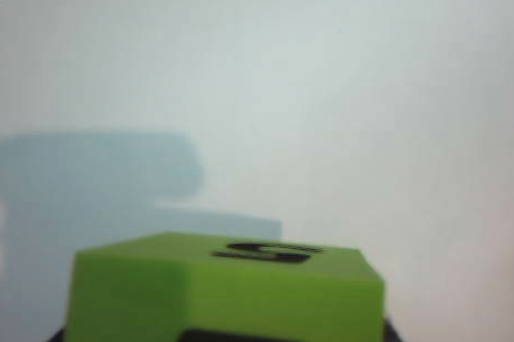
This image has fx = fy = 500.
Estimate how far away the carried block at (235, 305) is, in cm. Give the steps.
Actual size ≈ 4.8 cm
Edges: (69, 305), (383, 305)
Apparent size = 383 − 69 = 314 px
Distance from the camera = focal length × actual size ÷ apparent size = 500 × 4.8 ÷ 314 = 7.6 cm
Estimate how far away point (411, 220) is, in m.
0.19
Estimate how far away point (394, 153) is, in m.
0.20
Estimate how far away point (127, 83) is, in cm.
20.6
